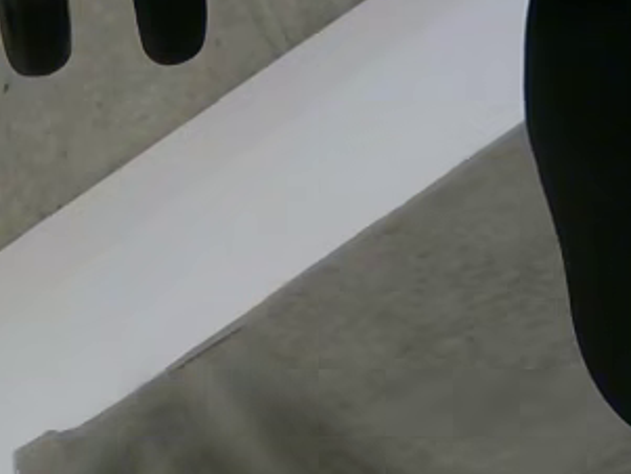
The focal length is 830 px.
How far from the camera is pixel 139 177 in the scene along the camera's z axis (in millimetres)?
609

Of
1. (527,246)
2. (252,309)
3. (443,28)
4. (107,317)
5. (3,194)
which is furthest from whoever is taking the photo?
(3,194)

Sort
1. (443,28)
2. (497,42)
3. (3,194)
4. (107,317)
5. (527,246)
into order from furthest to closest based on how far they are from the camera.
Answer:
(3,194) → (443,28) → (497,42) → (107,317) → (527,246)

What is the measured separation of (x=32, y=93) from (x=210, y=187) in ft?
0.72

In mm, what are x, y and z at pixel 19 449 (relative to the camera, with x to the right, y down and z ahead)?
(-123, 88, 322)

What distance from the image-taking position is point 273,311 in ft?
1.06

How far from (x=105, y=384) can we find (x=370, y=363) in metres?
0.13

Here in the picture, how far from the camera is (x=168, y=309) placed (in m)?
0.37

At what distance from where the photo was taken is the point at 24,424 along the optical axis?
34.1 centimetres

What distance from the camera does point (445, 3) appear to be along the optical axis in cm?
58.3

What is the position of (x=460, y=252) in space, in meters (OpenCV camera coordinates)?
(0.049, 0.006, 0.299)

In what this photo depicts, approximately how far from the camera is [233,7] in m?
0.69

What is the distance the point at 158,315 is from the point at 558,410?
207mm

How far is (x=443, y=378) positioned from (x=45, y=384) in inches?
8.07

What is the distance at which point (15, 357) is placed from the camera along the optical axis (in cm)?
41.3

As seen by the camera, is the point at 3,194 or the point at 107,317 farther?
the point at 3,194

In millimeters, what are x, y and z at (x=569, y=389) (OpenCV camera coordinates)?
(64, 40, 220)

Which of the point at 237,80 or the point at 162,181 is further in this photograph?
the point at 237,80

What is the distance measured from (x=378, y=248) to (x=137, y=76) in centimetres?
39.5

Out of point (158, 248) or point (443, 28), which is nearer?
point (158, 248)

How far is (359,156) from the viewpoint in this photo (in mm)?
420

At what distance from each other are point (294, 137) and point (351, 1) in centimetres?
26.9

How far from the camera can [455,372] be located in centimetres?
24.4
